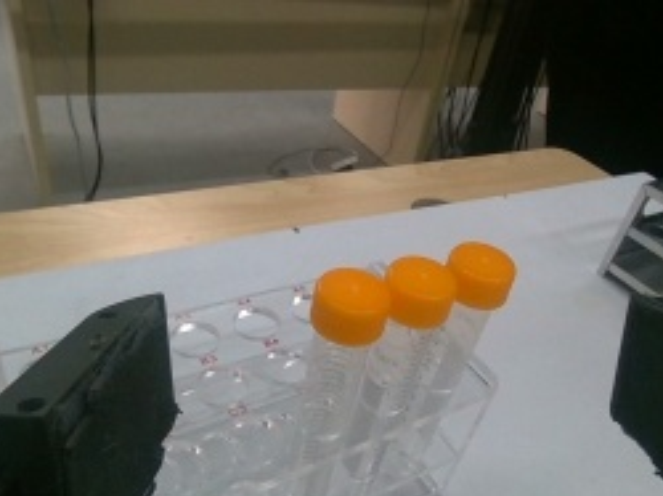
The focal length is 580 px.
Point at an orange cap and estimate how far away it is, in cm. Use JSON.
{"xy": [483, 271], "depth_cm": 17.1}
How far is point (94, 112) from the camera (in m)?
1.371
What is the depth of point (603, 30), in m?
1.262
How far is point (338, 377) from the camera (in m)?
0.163
